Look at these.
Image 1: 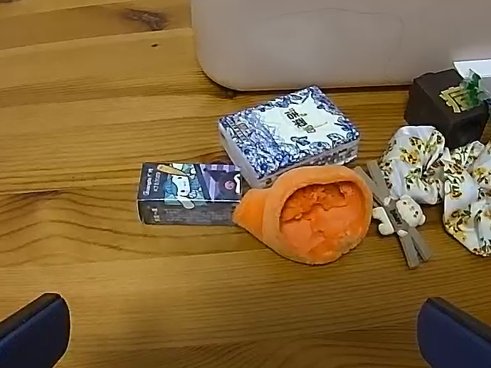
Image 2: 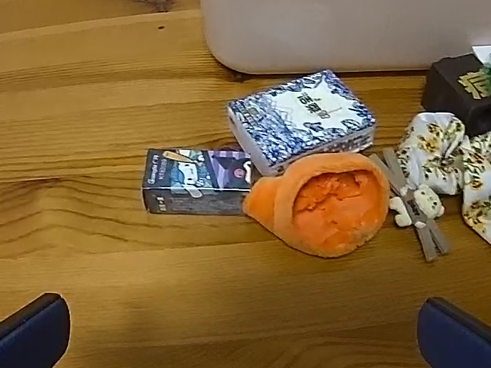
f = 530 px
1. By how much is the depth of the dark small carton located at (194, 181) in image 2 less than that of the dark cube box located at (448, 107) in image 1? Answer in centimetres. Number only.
4
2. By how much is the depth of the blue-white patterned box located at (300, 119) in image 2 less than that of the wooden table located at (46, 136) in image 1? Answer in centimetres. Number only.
5
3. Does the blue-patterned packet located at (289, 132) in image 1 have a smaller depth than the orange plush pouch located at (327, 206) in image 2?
No.
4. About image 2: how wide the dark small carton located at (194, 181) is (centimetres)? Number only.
3
